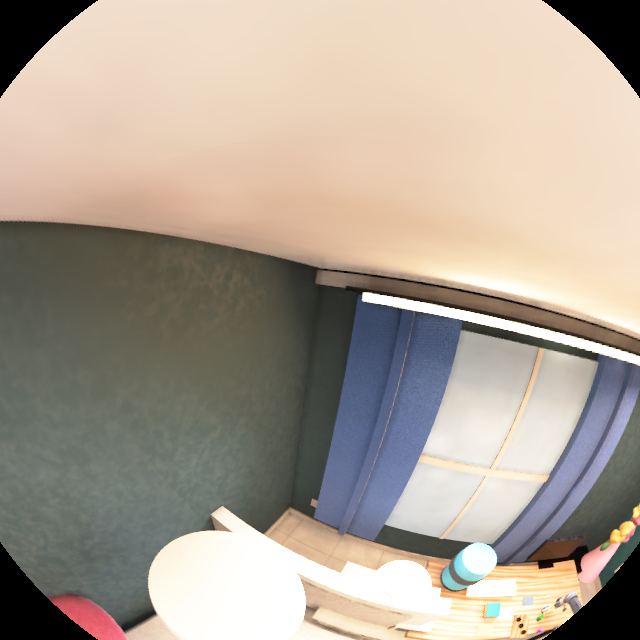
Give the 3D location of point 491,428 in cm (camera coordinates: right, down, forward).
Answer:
(116.1, 73.4, 117.2)

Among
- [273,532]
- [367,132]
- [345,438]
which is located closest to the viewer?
[367,132]

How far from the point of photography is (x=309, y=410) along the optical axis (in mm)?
1857

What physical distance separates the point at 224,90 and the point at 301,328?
1.553 metres

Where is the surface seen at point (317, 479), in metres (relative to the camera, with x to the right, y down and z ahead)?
(-0.024, 1.527, 1.890)

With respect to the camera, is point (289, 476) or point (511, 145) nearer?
point (511, 145)

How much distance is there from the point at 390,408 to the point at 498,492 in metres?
1.275

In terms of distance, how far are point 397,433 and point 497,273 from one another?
1274mm

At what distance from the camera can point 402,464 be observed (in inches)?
55.01

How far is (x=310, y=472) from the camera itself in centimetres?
191.8

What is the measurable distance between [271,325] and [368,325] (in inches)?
23.59

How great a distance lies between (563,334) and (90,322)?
2.166 metres

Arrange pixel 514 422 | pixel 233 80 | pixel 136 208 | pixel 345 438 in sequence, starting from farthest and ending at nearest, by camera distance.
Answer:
pixel 345 438 > pixel 514 422 > pixel 136 208 > pixel 233 80

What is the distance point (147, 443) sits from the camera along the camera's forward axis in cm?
67.1

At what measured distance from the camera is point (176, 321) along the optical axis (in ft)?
2.518

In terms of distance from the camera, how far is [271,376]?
140.3cm

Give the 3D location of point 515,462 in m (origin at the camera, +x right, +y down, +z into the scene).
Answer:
(1.429, 1.042, 1.060)

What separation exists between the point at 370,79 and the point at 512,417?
1801 millimetres

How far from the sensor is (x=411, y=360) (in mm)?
1347

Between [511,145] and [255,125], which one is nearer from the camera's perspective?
[511,145]

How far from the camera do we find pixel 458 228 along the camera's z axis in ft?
0.923

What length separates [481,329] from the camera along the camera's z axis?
1234 millimetres

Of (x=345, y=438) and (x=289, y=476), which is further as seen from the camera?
(x=289, y=476)
